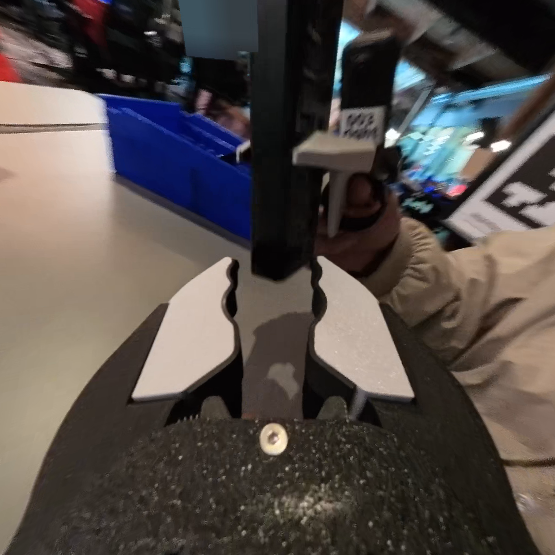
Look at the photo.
Pixel (17,53) appears at a camera distance of 241 centimeters.
The beige jacket sleeve at (468,300) appears at a camera distance of 31 centimeters.
The matte tabletop at (75,240) appears at a camera distance of 25 centimeters.
Pixel (177,205) appears at a camera distance of 39 centimeters.
